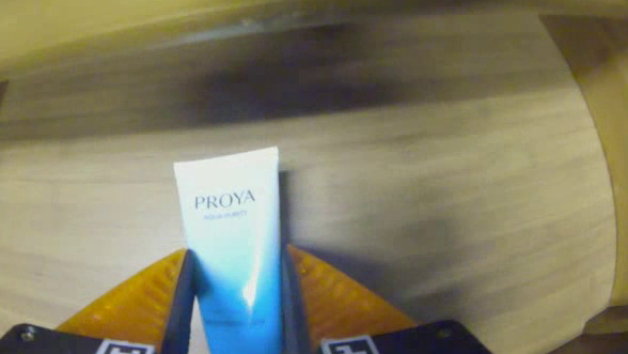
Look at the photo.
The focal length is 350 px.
Prompt: Depth-wise, pixel x=429, y=33 or pixel x=308, y=3: which comes first?
1) pixel x=429, y=33
2) pixel x=308, y=3
Response: 2) pixel x=308, y=3

Prompt: What's the depth to pixel x=315, y=211?
1) 19.5 centimeters
2) 39.6 centimeters
3) 4.7 centimeters
4) 9.6 centimeters
Response: 1) 19.5 centimeters

Prompt: What's the distance from my viewpoint to pixel x=342, y=286?
1) 5.7 centimeters
2) 25.1 centimeters
3) 12.0 centimeters
Response: 3) 12.0 centimeters

Prompt: camera to pixel x=136, y=265 distance pls
1) 2.7 centimeters
2) 9.7 centimeters
3) 5.1 centimeters
4) 18.4 centimeters
Response: 4) 18.4 centimeters

Prompt: Checking: how far is pixel x=276, y=15 from my camera right now?
1) 6.0 centimeters
2) 10.0 centimeters
3) 2.1 centimeters
4) 3.6 centimeters
Response: 2) 10.0 centimeters

Prompt: what is distance between pixel x=308, y=3 and pixel x=315, y=211
1) 4.7 centimeters
2) 7.7 centimeters
3) 2.8 centimeters
4) 12.8 centimeters
Response: 4) 12.8 centimeters

Prompt: i need the depth for pixel x=112, y=312
1) 33.0 centimeters
2) 8.7 centimeters
3) 13.6 centimeters
4) 21.2 centimeters
Response: 2) 8.7 centimeters

